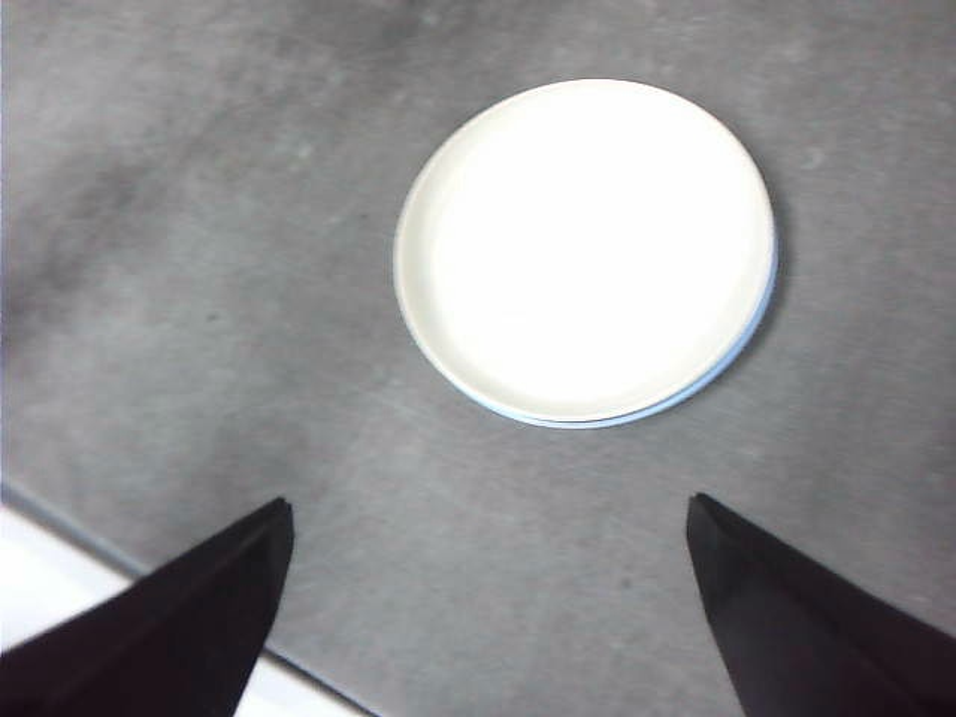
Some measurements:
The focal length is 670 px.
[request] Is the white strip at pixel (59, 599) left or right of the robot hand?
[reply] left
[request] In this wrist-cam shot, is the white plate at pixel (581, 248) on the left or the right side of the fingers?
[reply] right
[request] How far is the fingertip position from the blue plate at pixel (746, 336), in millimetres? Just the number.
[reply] 255
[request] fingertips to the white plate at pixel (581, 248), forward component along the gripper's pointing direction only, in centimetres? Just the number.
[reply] 29.0
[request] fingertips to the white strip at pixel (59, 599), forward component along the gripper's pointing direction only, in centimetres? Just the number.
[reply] 21.8
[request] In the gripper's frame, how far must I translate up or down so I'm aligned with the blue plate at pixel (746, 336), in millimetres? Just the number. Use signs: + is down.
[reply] 42
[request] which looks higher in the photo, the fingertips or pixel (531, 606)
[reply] the fingertips
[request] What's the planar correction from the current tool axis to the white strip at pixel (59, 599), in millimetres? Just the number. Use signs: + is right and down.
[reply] (-257, 208)
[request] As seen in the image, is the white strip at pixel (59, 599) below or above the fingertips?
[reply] below
